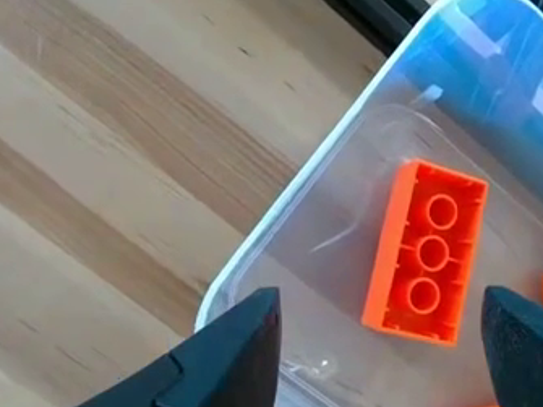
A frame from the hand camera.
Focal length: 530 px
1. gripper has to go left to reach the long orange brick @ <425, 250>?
no
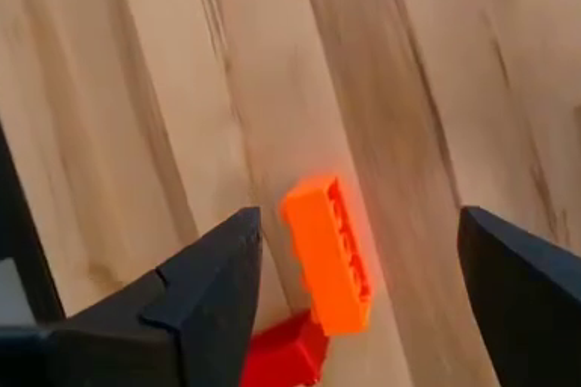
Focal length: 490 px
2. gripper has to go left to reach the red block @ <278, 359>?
yes
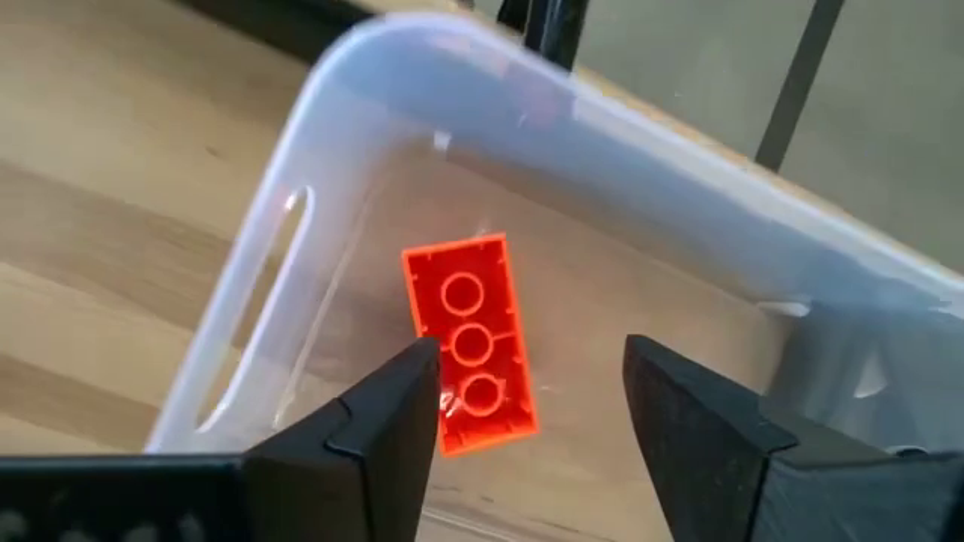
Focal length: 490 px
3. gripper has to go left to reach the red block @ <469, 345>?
yes
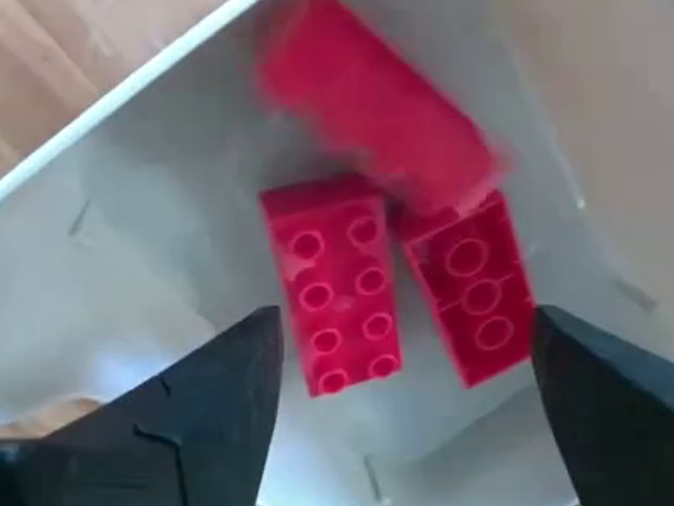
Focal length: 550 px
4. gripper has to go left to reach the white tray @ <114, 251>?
yes
